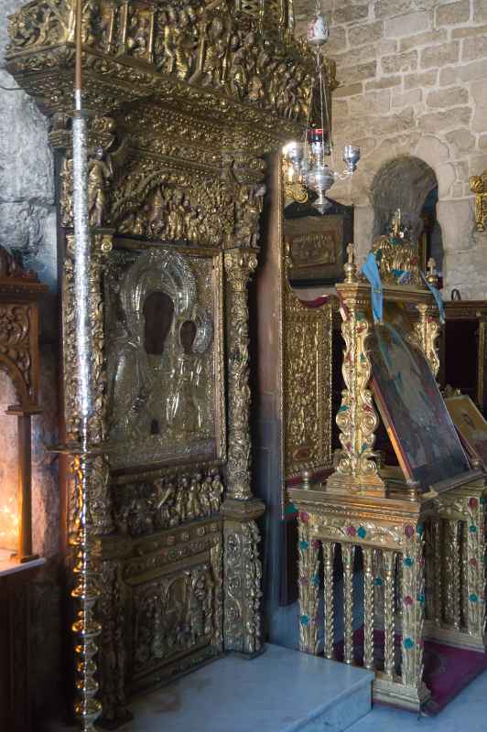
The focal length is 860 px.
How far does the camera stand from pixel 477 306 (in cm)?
647

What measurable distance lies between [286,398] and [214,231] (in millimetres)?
881

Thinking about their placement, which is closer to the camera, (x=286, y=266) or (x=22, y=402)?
(x=22, y=402)

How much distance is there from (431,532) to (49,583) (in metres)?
2.18

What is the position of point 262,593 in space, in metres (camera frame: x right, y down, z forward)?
(0.08, 1.01, 3.83)

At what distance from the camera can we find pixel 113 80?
284cm

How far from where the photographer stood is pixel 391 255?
160 inches

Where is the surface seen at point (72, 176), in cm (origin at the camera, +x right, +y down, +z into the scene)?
(-58, -65, 293)

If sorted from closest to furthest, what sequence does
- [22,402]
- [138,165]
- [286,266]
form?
[22,402]
[138,165]
[286,266]

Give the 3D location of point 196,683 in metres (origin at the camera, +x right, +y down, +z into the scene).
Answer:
(-0.19, 1.27, 3.45)

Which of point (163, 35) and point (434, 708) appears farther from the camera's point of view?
point (434, 708)

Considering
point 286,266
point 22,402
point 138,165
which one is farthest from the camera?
point 286,266

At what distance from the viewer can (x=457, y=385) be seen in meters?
6.71

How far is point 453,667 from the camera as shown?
13.0 ft

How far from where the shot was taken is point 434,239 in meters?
11.7

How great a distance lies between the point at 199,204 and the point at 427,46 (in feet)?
16.0

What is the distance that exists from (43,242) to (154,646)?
164 cm

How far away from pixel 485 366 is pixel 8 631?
4620mm

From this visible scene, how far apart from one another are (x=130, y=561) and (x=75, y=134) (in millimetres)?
1668

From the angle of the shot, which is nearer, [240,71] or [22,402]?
[22,402]

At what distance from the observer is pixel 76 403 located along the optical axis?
9.87 feet

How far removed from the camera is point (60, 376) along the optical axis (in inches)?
120

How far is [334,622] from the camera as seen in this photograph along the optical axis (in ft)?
13.9
